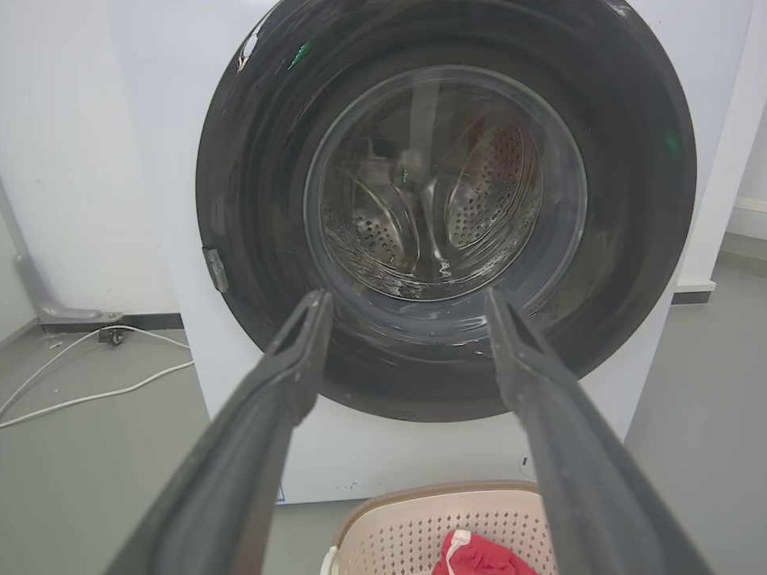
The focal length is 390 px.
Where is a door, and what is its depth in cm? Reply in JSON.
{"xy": [252, 200], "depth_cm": 37.9}
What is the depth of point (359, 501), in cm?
62.6
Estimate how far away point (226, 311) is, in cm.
44.7
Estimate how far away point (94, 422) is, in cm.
79.4
